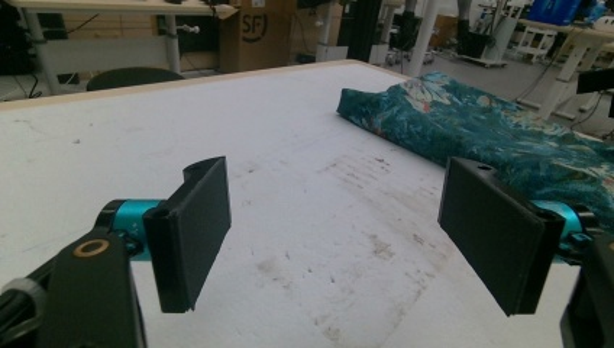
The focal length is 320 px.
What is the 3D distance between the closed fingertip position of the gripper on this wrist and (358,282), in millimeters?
93

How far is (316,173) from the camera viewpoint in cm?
27.1

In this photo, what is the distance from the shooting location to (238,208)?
22.0 cm

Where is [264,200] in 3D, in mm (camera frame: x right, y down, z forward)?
(-31, 19, 230)

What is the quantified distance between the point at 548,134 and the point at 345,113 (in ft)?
0.823

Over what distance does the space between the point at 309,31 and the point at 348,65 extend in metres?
2.497

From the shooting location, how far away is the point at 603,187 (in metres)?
0.241

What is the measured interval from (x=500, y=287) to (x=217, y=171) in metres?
0.082

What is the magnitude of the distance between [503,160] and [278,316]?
0.233 metres

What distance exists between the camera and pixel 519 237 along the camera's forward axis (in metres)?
0.072

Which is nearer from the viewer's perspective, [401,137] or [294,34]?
[401,137]

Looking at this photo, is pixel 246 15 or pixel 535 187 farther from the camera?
pixel 246 15

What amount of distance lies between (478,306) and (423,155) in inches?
6.85

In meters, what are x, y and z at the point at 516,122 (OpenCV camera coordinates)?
(0.271, -0.067, 0.405)

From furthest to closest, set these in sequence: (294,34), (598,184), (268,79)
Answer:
(294,34), (268,79), (598,184)

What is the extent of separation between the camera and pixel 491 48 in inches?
155.92

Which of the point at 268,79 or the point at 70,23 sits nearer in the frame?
the point at 268,79

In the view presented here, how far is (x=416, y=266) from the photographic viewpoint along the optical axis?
0.641 ft

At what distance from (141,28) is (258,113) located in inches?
86.92

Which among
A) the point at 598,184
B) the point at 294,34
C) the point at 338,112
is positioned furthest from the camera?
the point at 294,34

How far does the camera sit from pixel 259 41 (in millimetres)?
2660

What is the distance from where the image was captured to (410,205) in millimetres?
248

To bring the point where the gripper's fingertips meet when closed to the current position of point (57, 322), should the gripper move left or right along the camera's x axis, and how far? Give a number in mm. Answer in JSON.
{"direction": "left", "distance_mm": 48}

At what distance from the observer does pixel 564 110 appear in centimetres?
260.1

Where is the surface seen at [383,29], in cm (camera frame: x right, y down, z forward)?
(67.2, -128.0, 277.7)

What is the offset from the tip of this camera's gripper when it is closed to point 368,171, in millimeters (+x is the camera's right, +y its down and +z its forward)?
(46, -4, 173)

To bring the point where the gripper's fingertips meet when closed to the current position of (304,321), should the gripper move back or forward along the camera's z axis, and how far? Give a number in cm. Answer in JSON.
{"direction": "forward", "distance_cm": 4.4}
